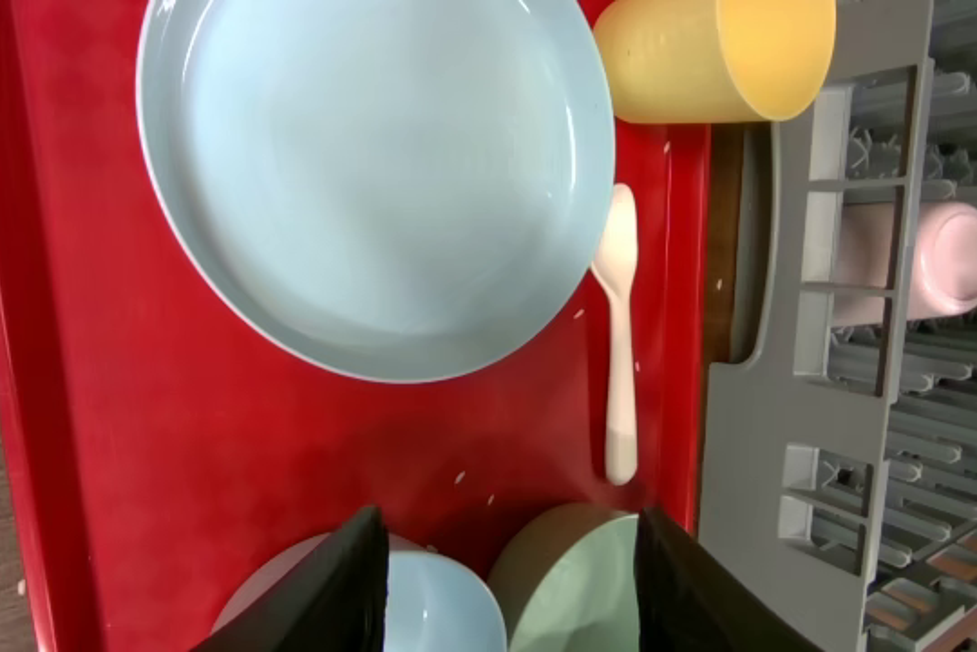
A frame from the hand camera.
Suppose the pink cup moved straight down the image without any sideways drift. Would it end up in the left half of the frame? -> no
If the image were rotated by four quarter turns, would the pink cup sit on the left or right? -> right
